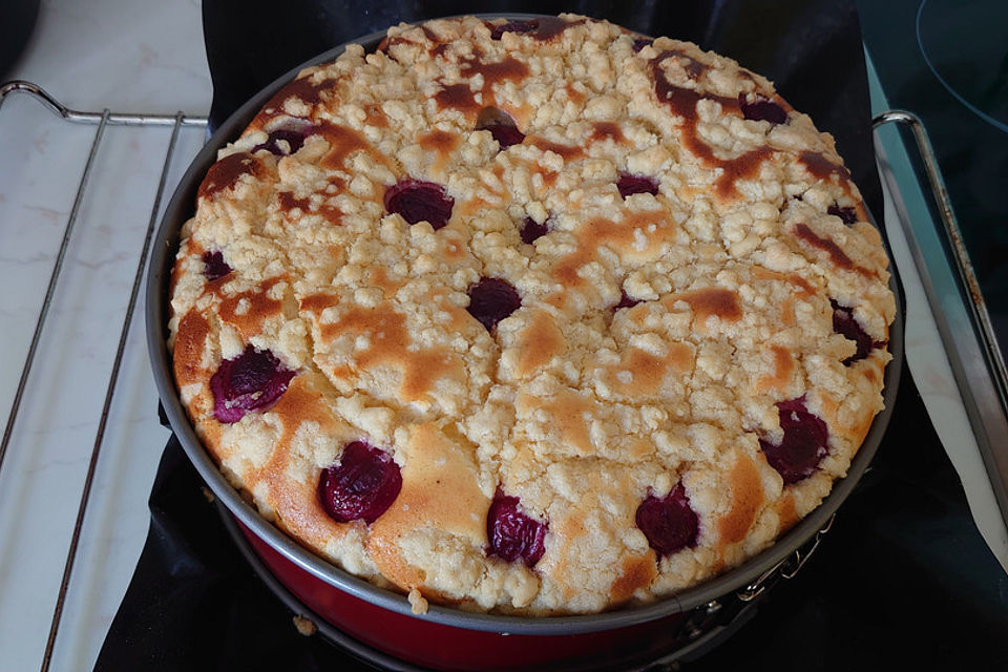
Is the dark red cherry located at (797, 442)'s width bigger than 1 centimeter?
yes
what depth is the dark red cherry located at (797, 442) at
approximately 43.9 centimeters
